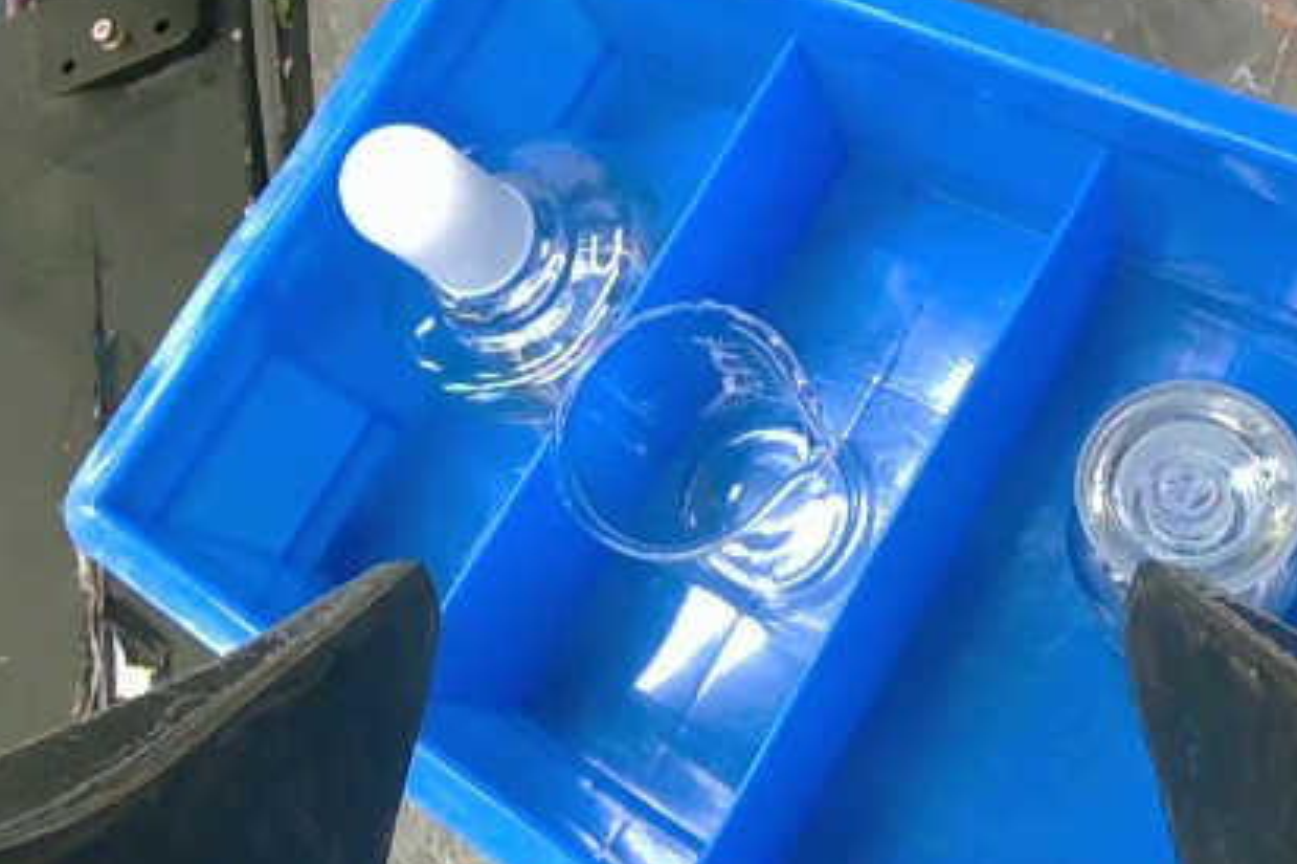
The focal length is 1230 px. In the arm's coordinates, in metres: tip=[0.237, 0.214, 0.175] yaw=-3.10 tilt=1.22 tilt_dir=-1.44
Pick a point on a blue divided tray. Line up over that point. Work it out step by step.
Blue divided tray: at (865, 824)
Spot straight below the gripper: (945, 739)
Offset right in the image ≈ -0.020 m
Offset up in the image ≈ -0.018 m
Image right, in the arm's axes = (cos(yaw), sin(yaw)) = (cos(-3.10), sin(-3.10)) = (-0.999, -0.042)
Image up, in the arm's axes = (-sin(yaw), cos(yaw)) = (0.042, -0.999)
Move = offset right × image right + offset up × image up = -0.020 × (-0.999, -0.042) + (-0.018) × (0.042, -0.999) = (0.019, 0.019) m
Target = tip + move = (0.237, 0.214) + (0.019, 0.019) = (0.256, 0.233) m
Length of the move = √(0.019² + 0.019²) = 0.027 m
Already lined up (within 0.02 m)? 0.027 ≥ 0.02, so no
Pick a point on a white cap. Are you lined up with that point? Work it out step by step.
White cap: at (425, 202)
Spot straight below the gripper: (945, 739)
Offset right in the image ≈ -0.093 m
Offset up in the image ≈ 0.106 m
Image right, in the arm's axes = (cos(yaw), sin(yaw)) = (cos(-3.10), sin(-3.10)) = (-0.999, -0.042)
Image up, in the arm's axes = (-sin(yaw), cos(yaw)) = (0.042, -0.999)
Move = offset right × image right + offset up × image up = -0.093 × (-0.999, -0.042) + 0.106 × (0.042, -0.999) = (0.097, -0.102) m
Target = tip + move = (0.237, 0.214) + (0.097, -0.102) = (0.334, 0.112) m
Length of the move = √(0.097² + (-0.102)²) = 0.141 m
Lined up (within 0.02 m)? 0.141 ≥ 0.02, so no
